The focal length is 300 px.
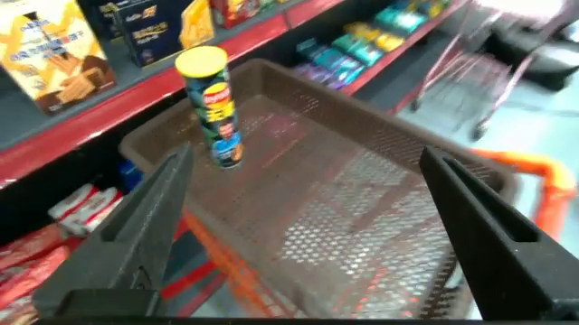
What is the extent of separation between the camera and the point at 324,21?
3.849 feet

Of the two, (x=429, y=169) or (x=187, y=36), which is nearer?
(x=429, y=169)

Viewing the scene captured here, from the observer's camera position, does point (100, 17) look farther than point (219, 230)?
Yes

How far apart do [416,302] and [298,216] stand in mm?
201

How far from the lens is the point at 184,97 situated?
1.873 feet

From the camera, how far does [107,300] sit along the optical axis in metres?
0.061

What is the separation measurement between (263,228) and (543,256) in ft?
1.367

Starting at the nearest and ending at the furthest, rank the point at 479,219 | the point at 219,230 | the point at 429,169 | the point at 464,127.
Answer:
the point at 479,219 < the point at 429,169 < the point at 219,230 < the point at 464,127

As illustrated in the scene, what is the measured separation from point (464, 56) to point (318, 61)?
1127 mm

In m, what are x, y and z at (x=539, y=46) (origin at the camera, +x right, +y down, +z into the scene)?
(1.317, -0.605, 1.551)

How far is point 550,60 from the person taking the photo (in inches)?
62.31

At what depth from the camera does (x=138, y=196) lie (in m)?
0.092

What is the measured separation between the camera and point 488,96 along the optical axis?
1557 mm

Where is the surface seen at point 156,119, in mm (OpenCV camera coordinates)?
(-233, -77, 538)

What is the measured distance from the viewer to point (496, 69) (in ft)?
5.457

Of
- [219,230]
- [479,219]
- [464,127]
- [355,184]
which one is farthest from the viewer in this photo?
[464,127]

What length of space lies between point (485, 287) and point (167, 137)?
54.9cm

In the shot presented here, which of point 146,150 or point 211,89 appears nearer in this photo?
point 211,89

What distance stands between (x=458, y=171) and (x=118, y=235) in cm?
11.2

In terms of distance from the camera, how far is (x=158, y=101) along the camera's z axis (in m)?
0.532

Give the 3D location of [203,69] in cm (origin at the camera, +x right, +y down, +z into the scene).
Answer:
(-11.3, -12.6, 40.5)

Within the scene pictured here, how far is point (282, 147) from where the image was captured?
0.574 meters

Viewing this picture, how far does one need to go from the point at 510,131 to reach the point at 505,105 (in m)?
0.195
